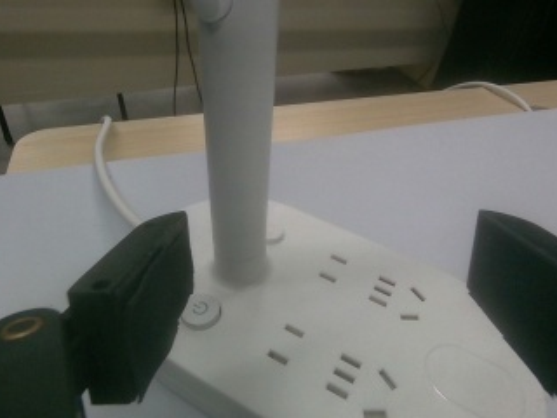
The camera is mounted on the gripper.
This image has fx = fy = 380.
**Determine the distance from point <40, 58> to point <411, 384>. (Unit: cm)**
136.4 cm

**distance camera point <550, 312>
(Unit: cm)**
7.0 cm

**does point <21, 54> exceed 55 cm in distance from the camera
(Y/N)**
Y

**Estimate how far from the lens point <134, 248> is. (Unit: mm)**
81 mm

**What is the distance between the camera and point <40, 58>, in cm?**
114.9 cm

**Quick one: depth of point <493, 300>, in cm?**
8.8 cm

